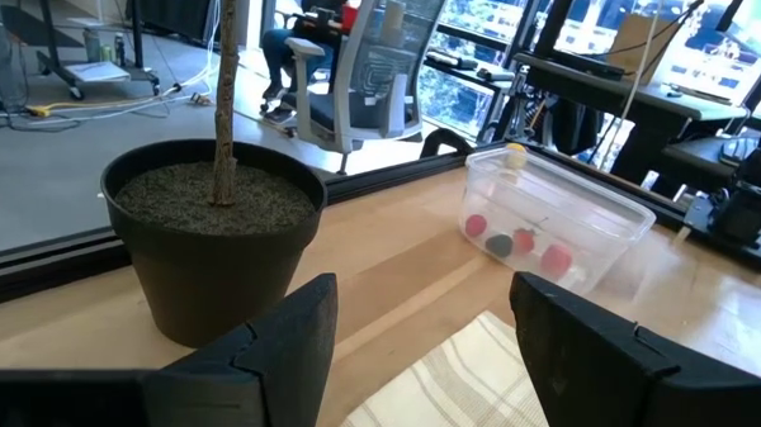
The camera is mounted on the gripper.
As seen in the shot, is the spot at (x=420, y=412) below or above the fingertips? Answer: below
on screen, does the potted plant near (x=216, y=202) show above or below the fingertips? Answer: above
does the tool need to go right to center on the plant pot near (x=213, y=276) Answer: no
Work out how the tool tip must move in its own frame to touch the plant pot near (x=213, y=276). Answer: 0.093 meters to the left, then 0.039 meters down, then 0.085 meters forward
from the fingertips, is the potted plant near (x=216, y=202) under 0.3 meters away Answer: yes
